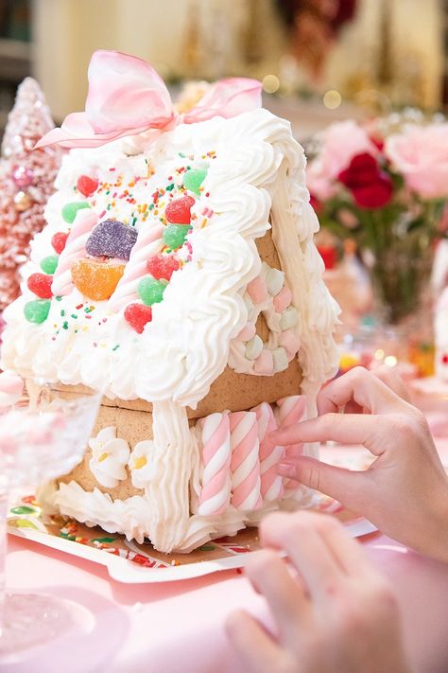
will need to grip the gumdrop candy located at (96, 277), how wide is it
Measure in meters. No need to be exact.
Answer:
I'd say 0.03 meters.
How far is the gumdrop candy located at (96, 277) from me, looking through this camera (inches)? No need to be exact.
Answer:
Around 33 inches.
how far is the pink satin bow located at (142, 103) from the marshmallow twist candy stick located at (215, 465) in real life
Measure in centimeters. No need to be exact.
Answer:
roughly 25 centimeters
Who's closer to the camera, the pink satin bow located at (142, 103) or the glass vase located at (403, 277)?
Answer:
Should be the pink satin bow.
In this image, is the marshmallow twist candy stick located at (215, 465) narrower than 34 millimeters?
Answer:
yep
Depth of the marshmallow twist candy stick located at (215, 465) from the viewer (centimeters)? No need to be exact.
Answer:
Maybe 80 centimeters.
